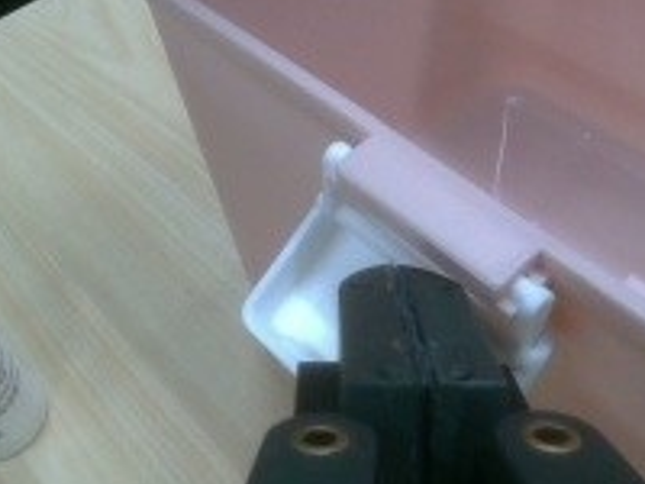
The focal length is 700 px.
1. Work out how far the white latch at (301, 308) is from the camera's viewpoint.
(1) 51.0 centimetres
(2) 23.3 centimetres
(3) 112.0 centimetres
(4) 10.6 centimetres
4
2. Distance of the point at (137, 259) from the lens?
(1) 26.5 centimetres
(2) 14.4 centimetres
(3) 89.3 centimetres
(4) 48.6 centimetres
1
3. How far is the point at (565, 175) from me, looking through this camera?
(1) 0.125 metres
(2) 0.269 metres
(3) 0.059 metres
2
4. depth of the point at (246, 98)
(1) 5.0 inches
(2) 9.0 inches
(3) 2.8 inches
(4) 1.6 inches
1
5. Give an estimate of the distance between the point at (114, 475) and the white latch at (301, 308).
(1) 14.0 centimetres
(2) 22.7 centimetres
1
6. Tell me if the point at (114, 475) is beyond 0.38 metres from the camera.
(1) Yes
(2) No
2
